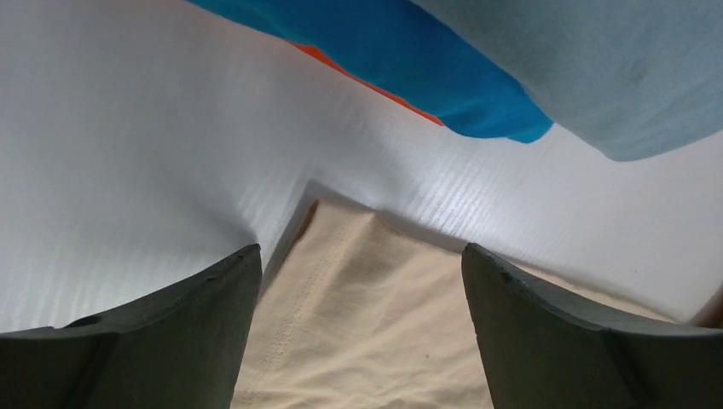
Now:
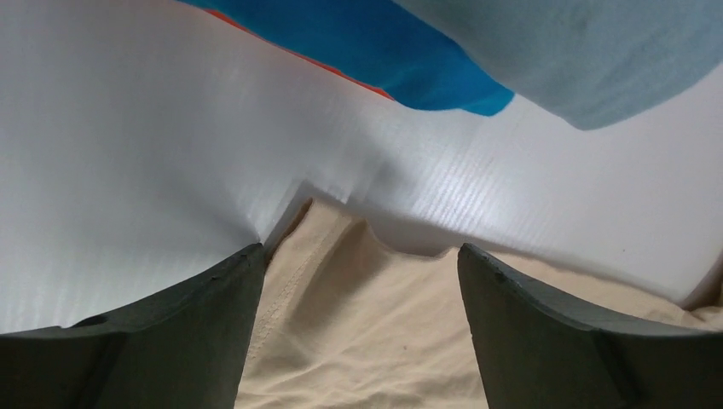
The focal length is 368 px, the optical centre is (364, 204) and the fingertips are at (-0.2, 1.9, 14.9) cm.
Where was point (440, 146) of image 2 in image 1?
[460, 161]
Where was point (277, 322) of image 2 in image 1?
[300, 321]
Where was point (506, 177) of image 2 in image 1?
[531, 198]
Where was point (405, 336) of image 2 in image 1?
[428, 345]
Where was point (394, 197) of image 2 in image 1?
[405, 204]
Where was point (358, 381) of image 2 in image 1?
[380, 387]
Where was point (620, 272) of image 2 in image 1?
[631, 291]
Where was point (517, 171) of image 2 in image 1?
[543, 193]
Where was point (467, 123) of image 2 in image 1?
[502, 146]
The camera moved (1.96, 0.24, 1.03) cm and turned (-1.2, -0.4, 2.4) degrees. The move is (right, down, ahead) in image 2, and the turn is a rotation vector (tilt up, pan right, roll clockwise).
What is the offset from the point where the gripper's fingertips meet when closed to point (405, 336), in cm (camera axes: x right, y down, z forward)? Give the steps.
Match in image 1: (428, 345)
Lens distortion: small
With the camera's turn undone = (428, 345) rotated by (1.2, 0.4, -2.4) degrees = (436, 334)
Parallax in x = 436 - 405 = 31 px
Pixels from centre = 436 - 364 = 72 px
Depth = (focal length · move right - pixels from centre · move ahead) / parallax = (368 · 1.96 - 72 · 1.03) / 31 = (721.28 - 74.16) / 31 = 647.12 / 31 = 20.9 cm
Right of the camera = (x - centre x) · depth / focal length = (405 - 364) · 20.9 / 368 = 2.3 cm
Down from the camera = (y - centre y) · depth / focal length = (336 - 204) · 20.9 / 368 = 7.5 cm
Offset = (right, down, depth) - fingertips = (2.3, 7.5, 20.9) - (-0.2, 1.9, 14.9) = (2.5, 5.6, 6.0) cm
Between the fingers? no
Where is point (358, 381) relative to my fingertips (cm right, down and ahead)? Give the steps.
Match in image 1: (380, 387)
Lens distortion: small
With the camera's turn undone = (380, 387) rotated by (1.2, 0.4, -2.4) degrees = (390, 377)
Parallax in x = 390 - 358 = 32 px
Pixels from centre = 390 - 364 = 26 px
Depth = (focal length · move right - pixels from centre · move ahead) / parallax = (368 · 1.96 - 26 · 1.03) / 32 = (721.28 - 26.78) / 32 = 694.5 / 32 = 21.7 cm
Right of the camera = (x - centre x) · depth / focal length = (358 - 364) · 21.7 / 368 = -0.4 cm
Down from the camera = (y - centre y) · depth / focal length = (381 - 204) · 21.7 / 368 = 10.4 cm
Offset = (right, down, depth) - fingertips = (-0.4, 10.4, 21.7) - (-0.2, 1.9, 14.9) = (-0.2, 8.5, 6.8) cm
Between the fingers? no
